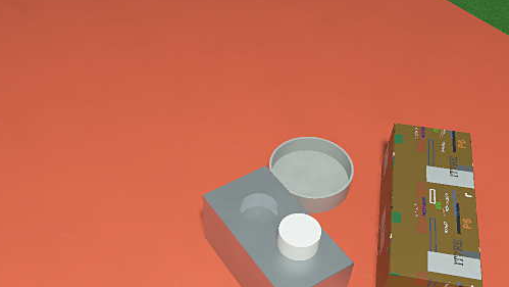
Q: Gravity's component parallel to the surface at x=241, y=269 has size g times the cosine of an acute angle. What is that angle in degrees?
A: 0
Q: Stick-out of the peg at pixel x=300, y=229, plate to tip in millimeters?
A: 16
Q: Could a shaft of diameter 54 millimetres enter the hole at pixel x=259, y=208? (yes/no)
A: No.
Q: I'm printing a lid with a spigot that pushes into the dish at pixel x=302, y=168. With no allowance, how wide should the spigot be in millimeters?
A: 70
